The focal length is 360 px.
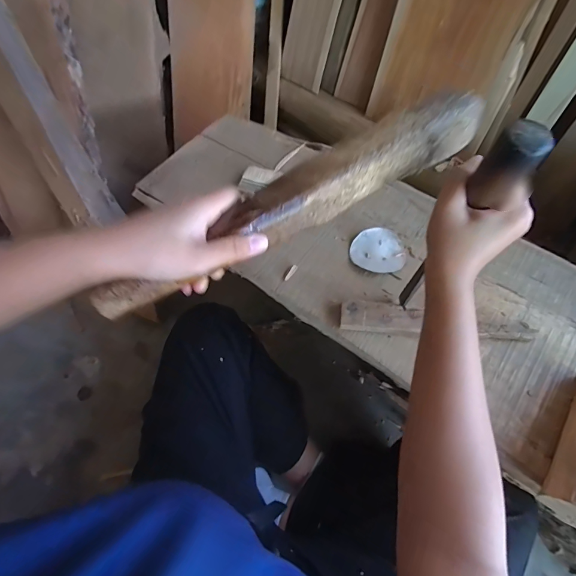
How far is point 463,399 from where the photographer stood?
11.93 inches

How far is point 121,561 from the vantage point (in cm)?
18.3

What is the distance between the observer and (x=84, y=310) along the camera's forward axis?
84.8cm

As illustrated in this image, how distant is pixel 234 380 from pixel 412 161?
16.86 inches

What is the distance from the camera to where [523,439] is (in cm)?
45.2

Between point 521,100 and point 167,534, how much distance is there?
83.8 centimetres

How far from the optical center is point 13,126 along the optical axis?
0.674 m

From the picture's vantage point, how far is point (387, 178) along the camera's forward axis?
1.095 feet

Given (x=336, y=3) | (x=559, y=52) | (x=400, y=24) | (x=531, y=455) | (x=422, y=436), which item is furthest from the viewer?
(x=336, y=3)

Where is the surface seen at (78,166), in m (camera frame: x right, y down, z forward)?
(-0.384, -0.222, 0.662)

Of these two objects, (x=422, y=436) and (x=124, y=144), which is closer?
(x=422, y=436)

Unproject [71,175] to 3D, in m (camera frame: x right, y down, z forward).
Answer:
(-0.395, -0.206, 0.661)

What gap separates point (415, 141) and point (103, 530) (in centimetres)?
35.5

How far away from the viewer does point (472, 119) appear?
329 mm

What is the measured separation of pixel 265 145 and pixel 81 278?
0.504 meters

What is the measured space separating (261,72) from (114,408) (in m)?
0.860

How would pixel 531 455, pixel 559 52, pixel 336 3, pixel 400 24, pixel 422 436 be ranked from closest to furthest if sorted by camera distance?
pixel 422 436
pixel 531 455
pixel 559 52
pixel 400 24
pixel 336 3

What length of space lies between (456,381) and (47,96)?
76.5 centimetres

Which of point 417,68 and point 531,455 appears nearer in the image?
point 531,455

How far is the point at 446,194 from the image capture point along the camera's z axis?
0.308 m

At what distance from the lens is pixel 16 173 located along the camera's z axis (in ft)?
2.516

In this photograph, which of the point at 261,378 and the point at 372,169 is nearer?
the point at 372,169

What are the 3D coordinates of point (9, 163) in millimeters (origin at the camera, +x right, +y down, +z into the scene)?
(-585, -262, 761)
